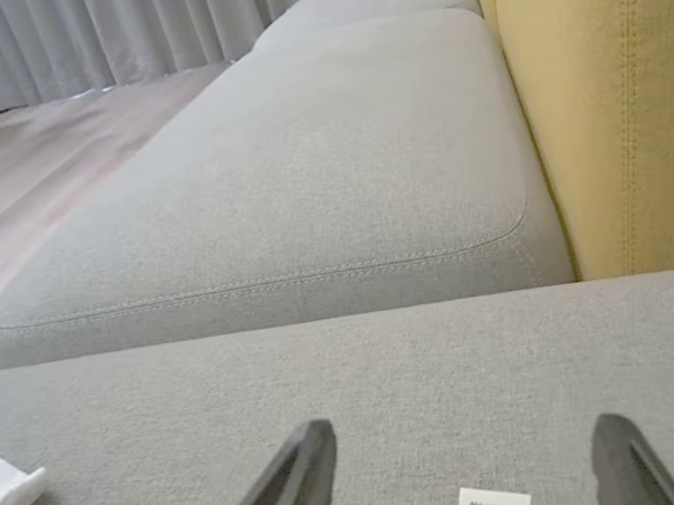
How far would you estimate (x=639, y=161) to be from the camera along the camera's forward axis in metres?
0.44

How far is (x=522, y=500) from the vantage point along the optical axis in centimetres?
20.2

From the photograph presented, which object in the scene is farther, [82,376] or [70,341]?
[70,341]

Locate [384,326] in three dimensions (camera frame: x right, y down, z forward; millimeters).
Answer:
(28, 45, 388)

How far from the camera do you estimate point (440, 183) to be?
0.61 m

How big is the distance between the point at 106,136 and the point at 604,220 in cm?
268.1

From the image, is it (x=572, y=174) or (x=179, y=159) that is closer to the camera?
(x=572, y=174)

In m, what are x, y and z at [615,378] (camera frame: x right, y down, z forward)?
(0.127, 0.056, 0.274)

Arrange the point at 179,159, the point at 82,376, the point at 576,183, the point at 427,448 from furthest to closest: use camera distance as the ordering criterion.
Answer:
1. the point at 179,159
2. the point at 576,183
3. the point at 82,376
4. the point at 427,448

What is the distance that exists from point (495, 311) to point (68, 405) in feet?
0.84

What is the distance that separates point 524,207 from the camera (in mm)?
572

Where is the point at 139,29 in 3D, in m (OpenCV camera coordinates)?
(-0.989, -1.120, 3.810)

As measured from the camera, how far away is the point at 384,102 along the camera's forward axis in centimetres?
83.5

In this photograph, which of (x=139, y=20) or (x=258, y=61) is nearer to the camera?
(x=258, y=61)

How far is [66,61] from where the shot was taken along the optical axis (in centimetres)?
394.1

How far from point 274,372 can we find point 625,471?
11.42 inches

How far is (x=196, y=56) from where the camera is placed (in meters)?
3.83

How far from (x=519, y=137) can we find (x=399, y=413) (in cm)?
51.8

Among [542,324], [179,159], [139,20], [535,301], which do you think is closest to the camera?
[542,324]

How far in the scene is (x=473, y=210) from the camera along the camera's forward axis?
567 millimetres

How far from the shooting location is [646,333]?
0.996 ft

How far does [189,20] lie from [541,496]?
383.3 centimetres

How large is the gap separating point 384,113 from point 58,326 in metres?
0.42
